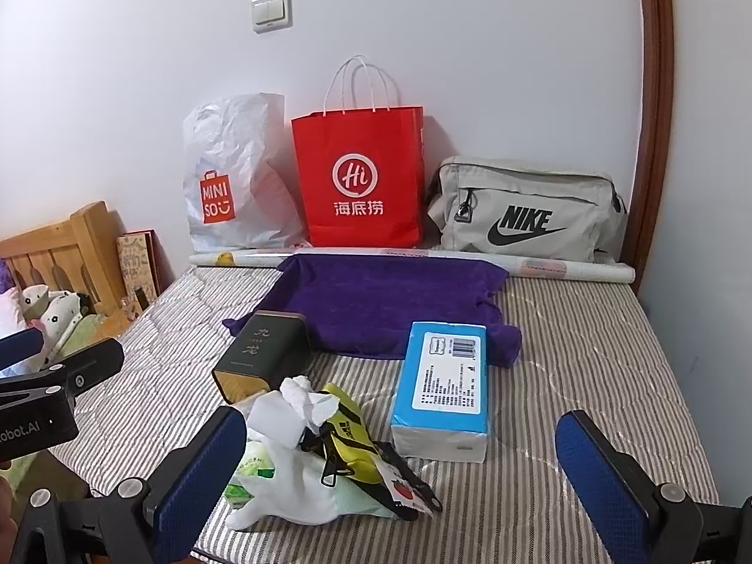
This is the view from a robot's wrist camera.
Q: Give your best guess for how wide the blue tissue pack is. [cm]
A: 8.8 cm
